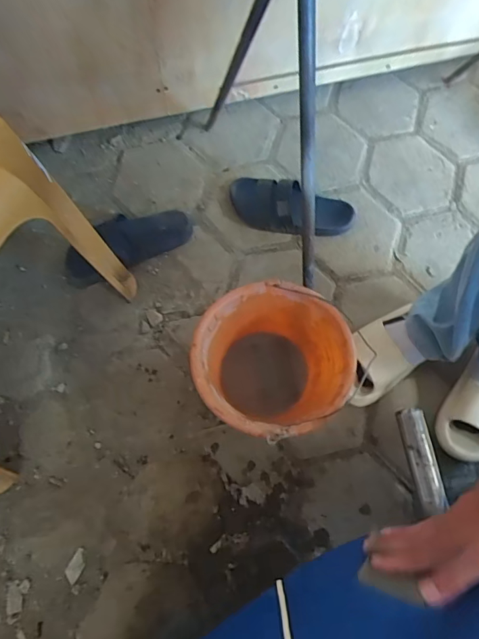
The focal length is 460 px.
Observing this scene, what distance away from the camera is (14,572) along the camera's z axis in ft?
2.347

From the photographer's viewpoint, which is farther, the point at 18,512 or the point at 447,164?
the point at 447,164

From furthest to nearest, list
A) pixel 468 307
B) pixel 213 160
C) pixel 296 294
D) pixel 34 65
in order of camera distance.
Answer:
pixel 213 160
pixel 34 65
pixel 296 294
pixel 468 307

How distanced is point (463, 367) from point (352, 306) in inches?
8.94

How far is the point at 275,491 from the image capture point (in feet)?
2.543

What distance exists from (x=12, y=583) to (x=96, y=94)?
86.5cm

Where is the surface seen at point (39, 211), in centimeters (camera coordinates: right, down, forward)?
(-23.4, -12.6, 53.5)

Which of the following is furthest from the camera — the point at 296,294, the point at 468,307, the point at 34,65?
the point at 34,65

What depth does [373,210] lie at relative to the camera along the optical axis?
3.069ft

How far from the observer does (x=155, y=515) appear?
2.474 feet

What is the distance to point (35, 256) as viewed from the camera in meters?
0.894

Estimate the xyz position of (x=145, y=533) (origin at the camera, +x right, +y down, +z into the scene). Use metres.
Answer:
(-0.154, 0.348, 0.743)

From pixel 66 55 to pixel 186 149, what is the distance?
0.279 m

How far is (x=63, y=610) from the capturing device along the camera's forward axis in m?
0.702

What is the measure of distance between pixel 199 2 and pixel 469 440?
87.3 cm

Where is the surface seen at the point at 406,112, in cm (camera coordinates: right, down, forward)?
(37.2, -45.9, 101.5)

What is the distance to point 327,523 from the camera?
76.2 centimetres

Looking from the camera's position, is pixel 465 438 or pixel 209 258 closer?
pixel 465 438

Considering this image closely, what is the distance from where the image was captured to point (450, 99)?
3.356ft

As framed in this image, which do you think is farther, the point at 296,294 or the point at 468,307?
the point at 296,294

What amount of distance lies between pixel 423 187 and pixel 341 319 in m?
0.429

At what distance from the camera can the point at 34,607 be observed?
0.702 meters

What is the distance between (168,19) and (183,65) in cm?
10.1
